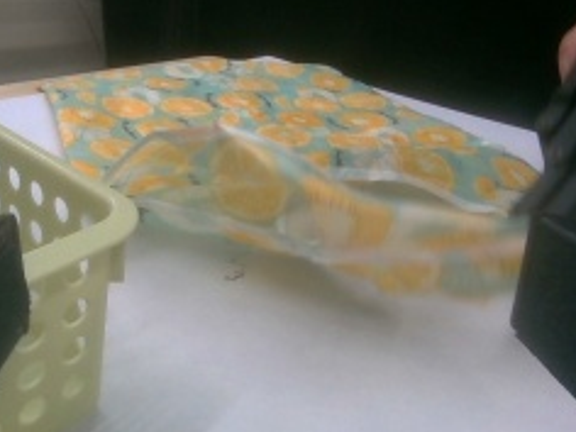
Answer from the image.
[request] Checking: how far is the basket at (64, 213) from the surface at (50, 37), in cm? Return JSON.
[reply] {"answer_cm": 161.1}
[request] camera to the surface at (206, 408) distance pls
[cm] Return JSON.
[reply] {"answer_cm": 19.4}
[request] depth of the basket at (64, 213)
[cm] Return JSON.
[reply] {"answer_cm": 17.4}
